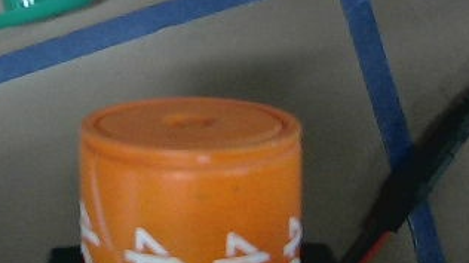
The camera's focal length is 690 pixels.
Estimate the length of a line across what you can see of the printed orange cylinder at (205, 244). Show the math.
True size ≈ 4.4 cm
Edge pixels: (82, 244), (300, 244)
Size in pixels = 300 − 82 = 218 px
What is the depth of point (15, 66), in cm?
25.8
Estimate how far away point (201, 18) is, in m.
0.253
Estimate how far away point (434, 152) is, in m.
0.253
